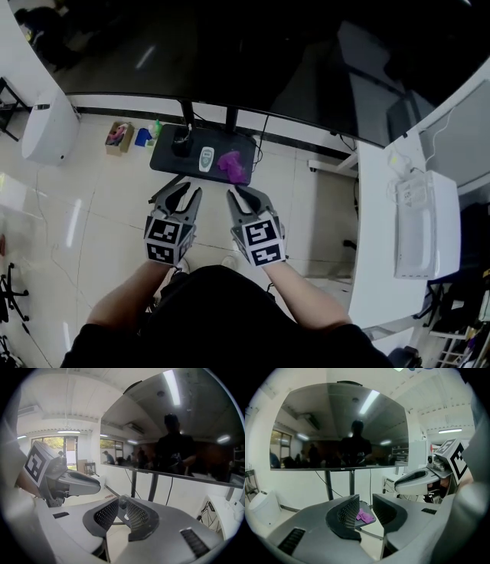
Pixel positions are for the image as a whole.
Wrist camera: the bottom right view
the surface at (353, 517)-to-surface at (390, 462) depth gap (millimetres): 362
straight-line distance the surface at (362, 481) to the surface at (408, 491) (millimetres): 874
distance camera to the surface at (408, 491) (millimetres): 102
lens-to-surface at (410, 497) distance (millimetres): 1043
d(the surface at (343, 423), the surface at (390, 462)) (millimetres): 433
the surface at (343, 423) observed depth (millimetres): 280
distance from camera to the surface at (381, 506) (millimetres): 83
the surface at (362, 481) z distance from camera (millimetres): 933
